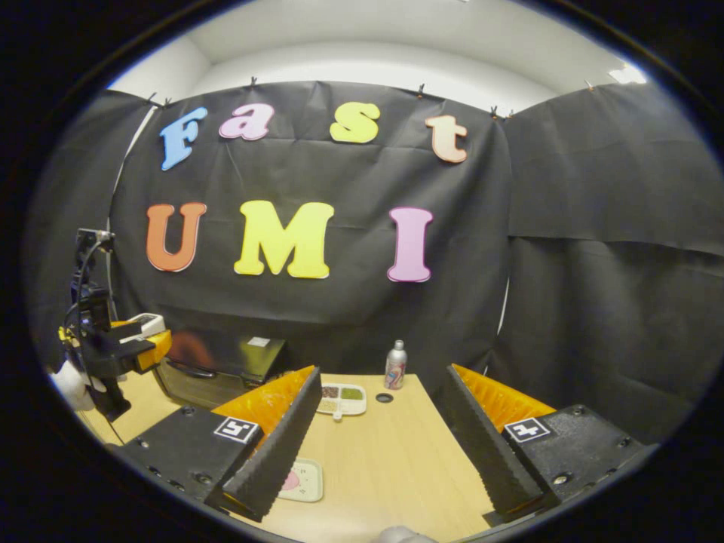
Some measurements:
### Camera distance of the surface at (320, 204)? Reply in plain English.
814 mm, roughly.

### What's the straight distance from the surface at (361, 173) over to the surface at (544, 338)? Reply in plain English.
I'd say 949 mm.

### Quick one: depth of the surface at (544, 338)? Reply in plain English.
It's 627 mm away.

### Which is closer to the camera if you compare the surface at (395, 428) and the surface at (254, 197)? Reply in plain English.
That's the surface at (395, 428).

